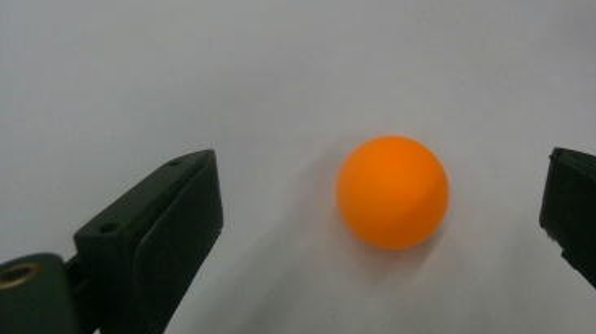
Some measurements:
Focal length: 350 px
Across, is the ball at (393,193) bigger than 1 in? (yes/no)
yes
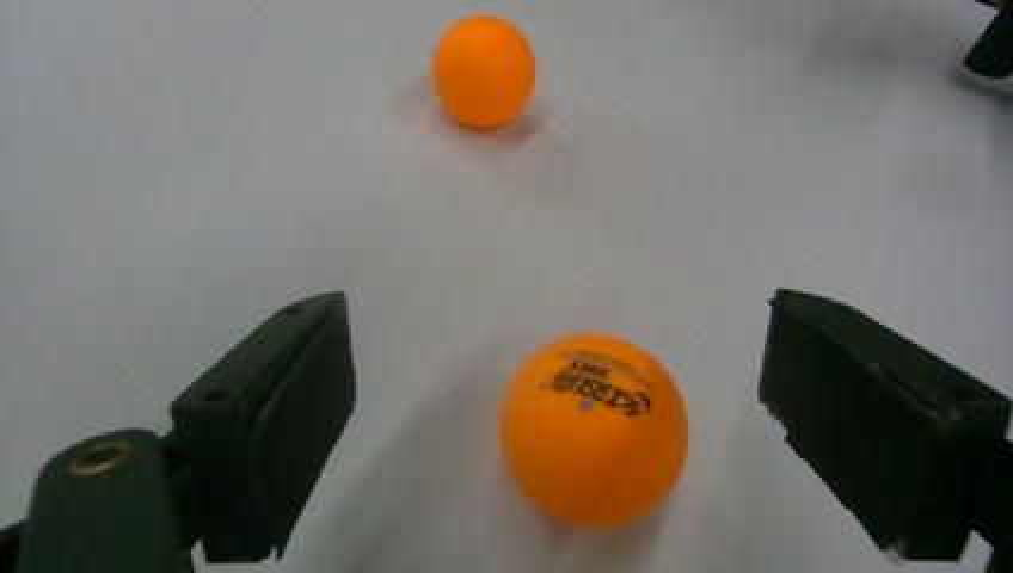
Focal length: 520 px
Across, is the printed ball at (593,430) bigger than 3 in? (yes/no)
no
